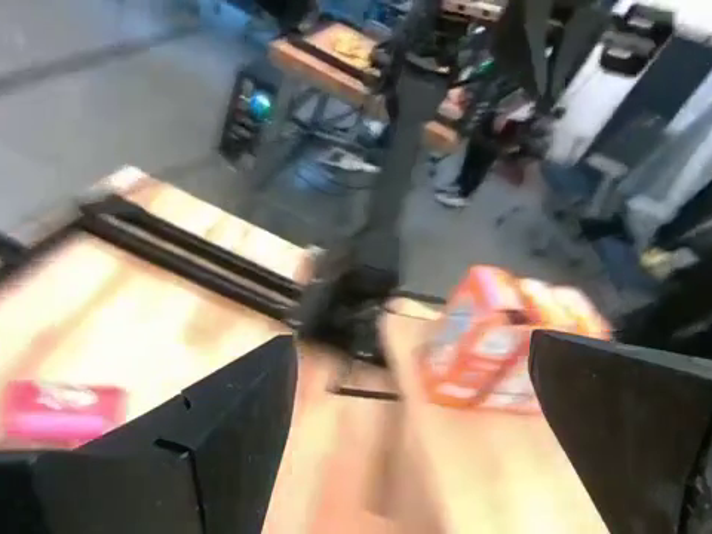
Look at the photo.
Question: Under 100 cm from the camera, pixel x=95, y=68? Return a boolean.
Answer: False

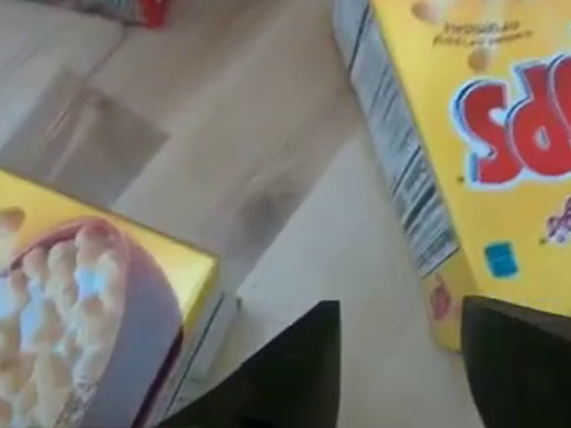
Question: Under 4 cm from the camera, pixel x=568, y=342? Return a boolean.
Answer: False

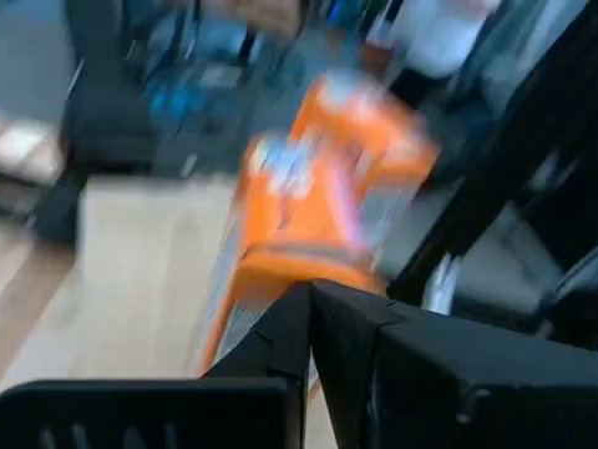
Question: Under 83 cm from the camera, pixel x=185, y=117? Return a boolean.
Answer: False

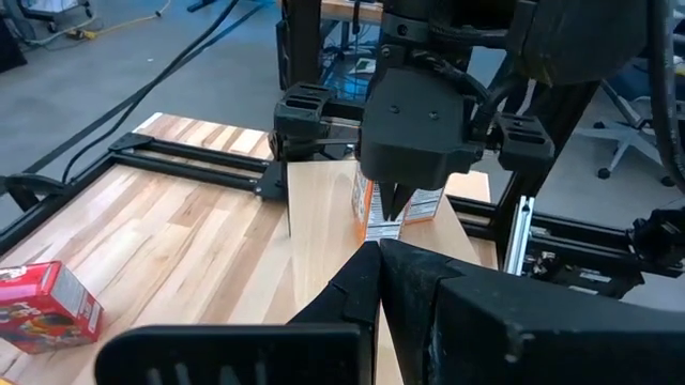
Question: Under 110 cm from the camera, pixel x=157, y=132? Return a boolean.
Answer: True

